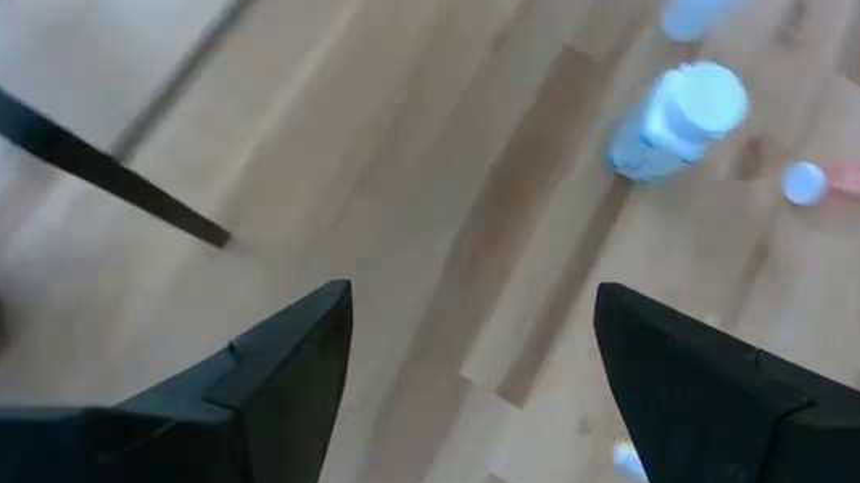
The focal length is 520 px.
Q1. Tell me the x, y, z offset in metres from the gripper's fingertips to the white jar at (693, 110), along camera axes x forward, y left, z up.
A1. (0.159, -0.123, 0.074)

